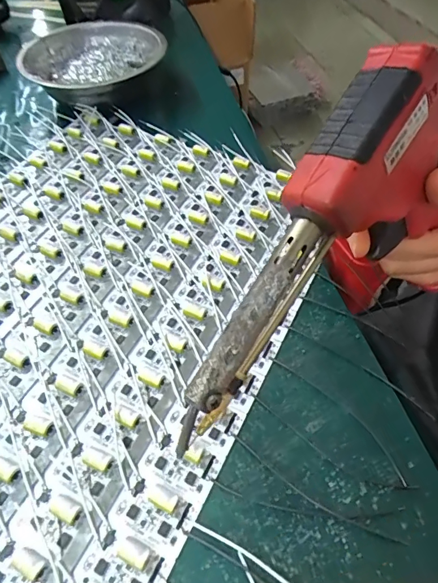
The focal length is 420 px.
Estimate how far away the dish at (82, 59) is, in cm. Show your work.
Edge pixels: (19, 73), (168, 44)
True size ≈ 14.2 cm
Size in the image = √((168 - 19)² + (73 - 44)²) = 152 px
Depth = focal length · true size / size in the image = 420 · 14.2 / 152 = 39.2 cm
